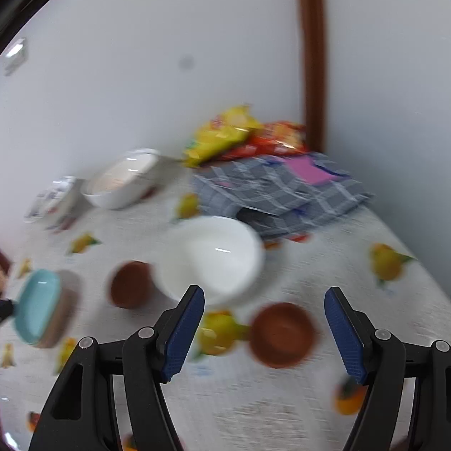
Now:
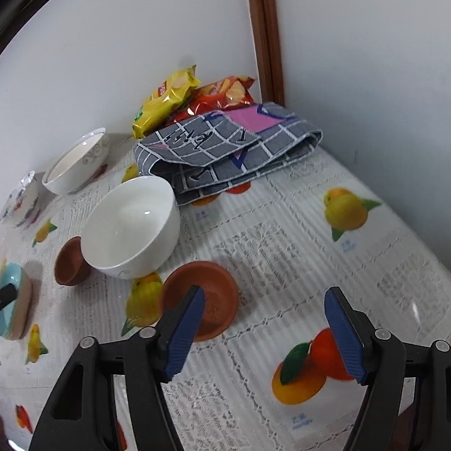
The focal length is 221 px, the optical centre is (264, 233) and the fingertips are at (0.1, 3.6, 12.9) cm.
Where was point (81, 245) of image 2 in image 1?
[157, 273]
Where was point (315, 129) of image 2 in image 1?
[367, 191]
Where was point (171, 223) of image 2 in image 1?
[253, 266]
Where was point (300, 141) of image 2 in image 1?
[356, 202]
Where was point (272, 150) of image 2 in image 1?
[328, 204]
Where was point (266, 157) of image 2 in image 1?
[321, 210]
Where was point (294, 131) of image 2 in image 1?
[349, 190]
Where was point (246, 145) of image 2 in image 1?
[307, 197]
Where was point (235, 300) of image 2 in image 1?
[310, 336]
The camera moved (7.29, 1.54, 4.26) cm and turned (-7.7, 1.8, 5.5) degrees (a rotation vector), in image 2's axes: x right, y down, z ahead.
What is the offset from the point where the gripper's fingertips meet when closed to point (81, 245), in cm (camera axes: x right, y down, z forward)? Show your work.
Match in image 1: (157, 273)
Lens distortion: too large to triangulate
Estimated depth ≈ 17.3 cm
Right of the camera ≈ -19.3 cm
Down from the camera ≈ 1.2 cm
Offset = (right, down, depth) − fingertips = (-19.3, 1.2, 17.3) − (0.1, 3.6, 12.9) = (-19.4, -2.4, 4.4) cm
Is that point where the fingertips would close? no
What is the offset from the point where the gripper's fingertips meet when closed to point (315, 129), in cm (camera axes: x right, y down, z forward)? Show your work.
Match in image 1: (367, 191)
Lens distortion: too large to triangulate
Estimated depth ≈ 26.4 cm
Right of the camera ≈ 6.7 cm
Down from the camera ≈ -13.7 cm
Offset = (right, down, depth) − fingertips = (6.7, -13.7, 26.4) − (0.1, 3.6, 12.9) = (6.6, -17.3, 13.5) cm
Is that point where the fingertips would close? no
